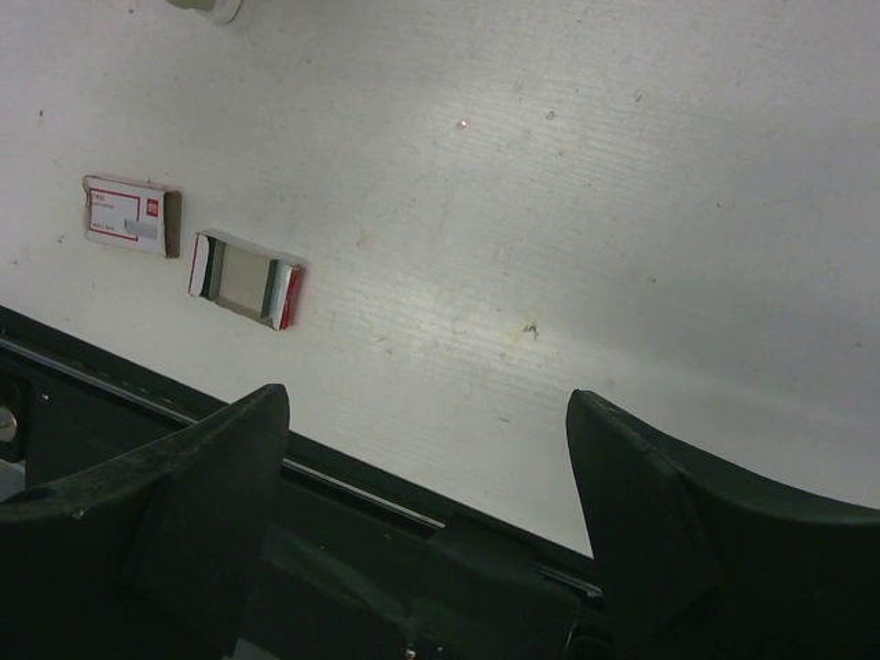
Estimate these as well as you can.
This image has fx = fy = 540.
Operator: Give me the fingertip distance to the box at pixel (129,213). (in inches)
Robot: ~10.5 in.
